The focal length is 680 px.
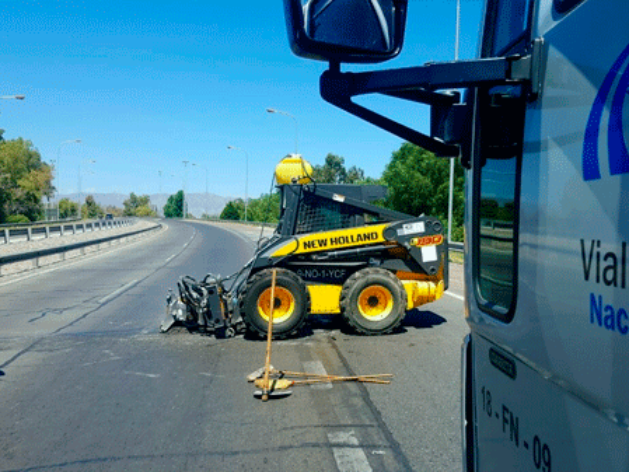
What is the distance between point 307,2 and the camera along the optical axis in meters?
2.21

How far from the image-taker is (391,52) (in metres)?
2.22

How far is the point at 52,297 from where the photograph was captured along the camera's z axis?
14753 mm

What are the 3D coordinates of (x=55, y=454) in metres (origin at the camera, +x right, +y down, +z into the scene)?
(-1.87, 1.58, 4.96)

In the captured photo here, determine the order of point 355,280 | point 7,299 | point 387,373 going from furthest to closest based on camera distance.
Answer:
point 7,299 > point 355,280 > point 387,373

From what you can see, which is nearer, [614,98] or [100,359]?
[614,98]

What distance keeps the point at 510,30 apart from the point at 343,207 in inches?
314

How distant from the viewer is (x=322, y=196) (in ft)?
33.7

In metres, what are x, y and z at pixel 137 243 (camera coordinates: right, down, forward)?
(-11.29, 0.45, 43.75)

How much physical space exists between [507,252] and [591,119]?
69 centimetres

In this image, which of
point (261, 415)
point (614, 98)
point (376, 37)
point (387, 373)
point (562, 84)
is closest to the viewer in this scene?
point (614, 98)

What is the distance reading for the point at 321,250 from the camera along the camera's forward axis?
990cm

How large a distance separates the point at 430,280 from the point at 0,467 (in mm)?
6785

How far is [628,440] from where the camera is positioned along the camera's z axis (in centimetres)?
140

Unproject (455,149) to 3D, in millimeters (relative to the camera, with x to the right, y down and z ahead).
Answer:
(604, -370, 2880)

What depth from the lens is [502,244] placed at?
7.37 ft

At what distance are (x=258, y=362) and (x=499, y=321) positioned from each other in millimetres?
6159

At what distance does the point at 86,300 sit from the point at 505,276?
1326 cm

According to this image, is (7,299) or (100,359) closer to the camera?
(100,359)

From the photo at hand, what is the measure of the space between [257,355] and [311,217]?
2577 mm

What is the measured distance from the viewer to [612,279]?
4.80 ft

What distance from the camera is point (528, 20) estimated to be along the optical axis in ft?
6.84

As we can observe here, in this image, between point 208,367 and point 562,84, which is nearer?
point 562,84
